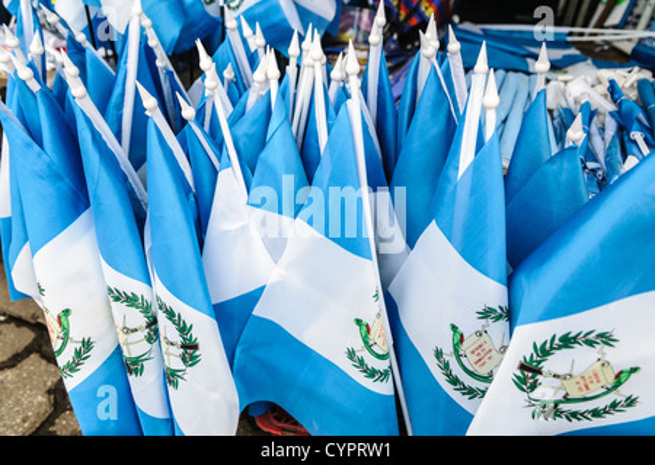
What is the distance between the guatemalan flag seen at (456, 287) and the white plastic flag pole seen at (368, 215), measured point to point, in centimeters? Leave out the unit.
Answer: 10.3
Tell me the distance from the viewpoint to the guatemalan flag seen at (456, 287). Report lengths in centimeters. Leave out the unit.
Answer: 65.9
